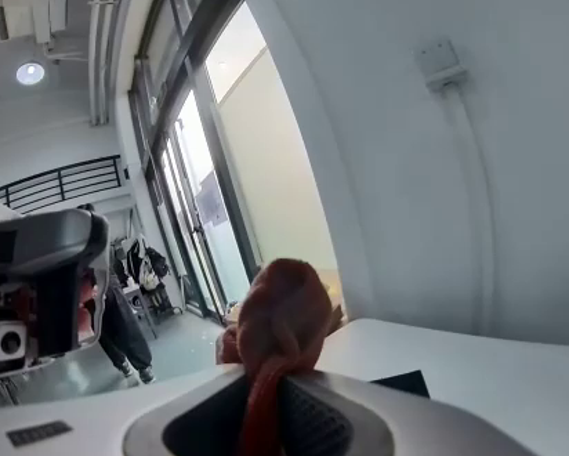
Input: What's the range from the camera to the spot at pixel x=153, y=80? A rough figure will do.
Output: 91 in or so.
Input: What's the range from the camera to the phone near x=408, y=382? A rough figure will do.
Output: 6 in or so.
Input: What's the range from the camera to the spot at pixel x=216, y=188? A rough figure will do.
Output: 61 in or so.
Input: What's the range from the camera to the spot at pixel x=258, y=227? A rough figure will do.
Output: 54 in or so.
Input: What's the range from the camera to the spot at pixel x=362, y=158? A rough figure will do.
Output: 19 in or so.
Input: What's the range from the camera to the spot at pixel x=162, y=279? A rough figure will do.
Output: 115 in or so.
